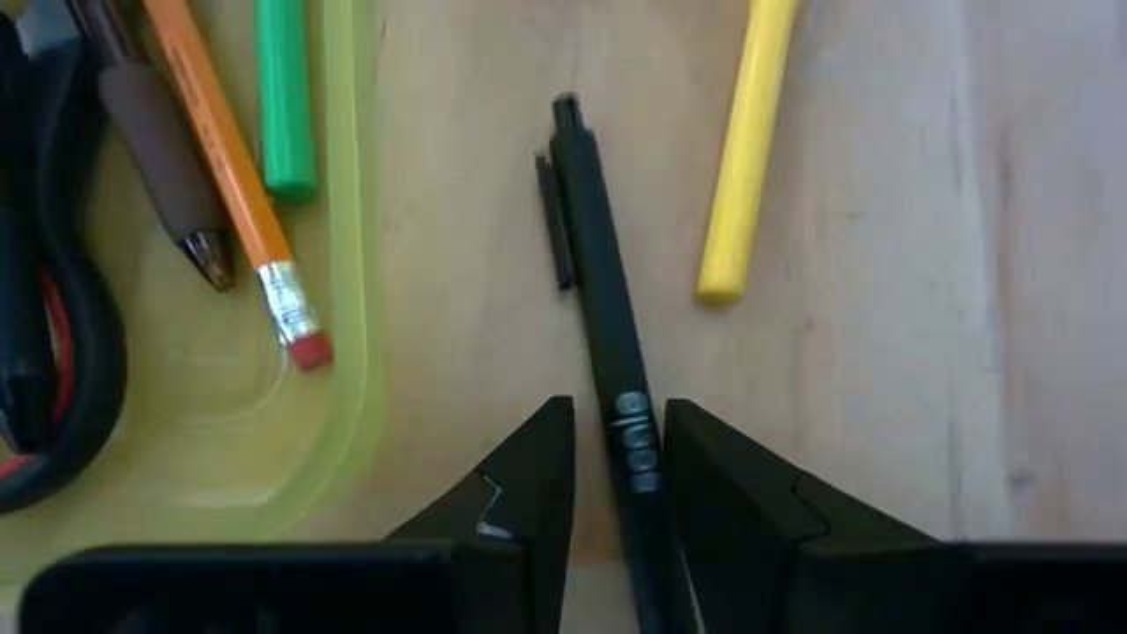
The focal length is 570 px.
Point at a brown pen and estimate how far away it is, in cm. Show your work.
Location: (138, 97)
Edge pixels: (131, 152), (188, 124)
Size in pixels = √((188 − 131)² + (152 − 124)²) = 64 px
Real size ≈ 1.1 cm
Depth = focal length × real size / size in pixels = 570 × 1.1 / 64 = 9.8 cm
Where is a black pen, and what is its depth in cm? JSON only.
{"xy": [573, 187], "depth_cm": 11.8}
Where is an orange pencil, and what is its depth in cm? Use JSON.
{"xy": [303, 337], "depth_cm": 10.4}
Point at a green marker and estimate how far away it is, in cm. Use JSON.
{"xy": [284, 103], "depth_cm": 11.1}
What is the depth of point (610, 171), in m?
0.125
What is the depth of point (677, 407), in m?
0.100
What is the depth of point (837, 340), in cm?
12.1
